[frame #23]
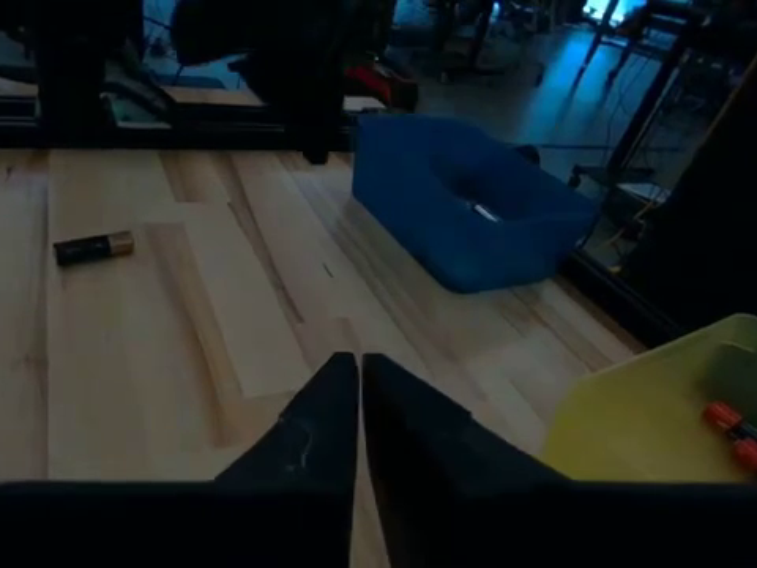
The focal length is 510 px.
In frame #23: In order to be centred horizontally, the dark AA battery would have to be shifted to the right.
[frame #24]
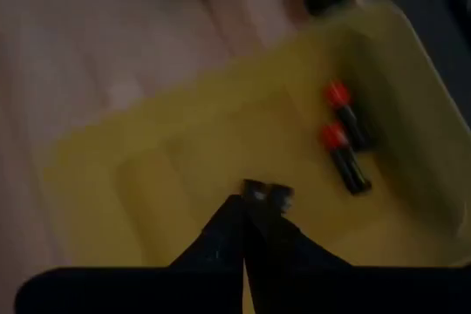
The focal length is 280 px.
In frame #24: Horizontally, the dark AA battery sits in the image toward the right.
